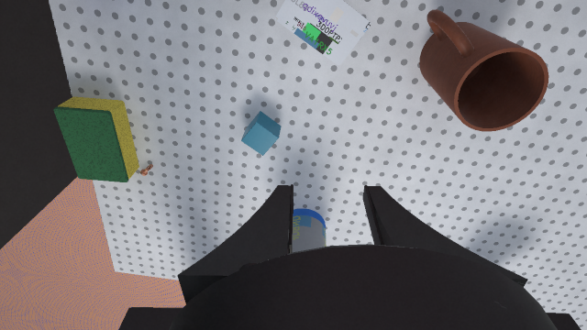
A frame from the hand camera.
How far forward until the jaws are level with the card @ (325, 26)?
28.1 cm.
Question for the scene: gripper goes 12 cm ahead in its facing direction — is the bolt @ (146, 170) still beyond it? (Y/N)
Y.
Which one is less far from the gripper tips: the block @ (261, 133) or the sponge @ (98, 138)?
The block.
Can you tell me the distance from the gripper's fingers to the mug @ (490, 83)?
30.2 cm.
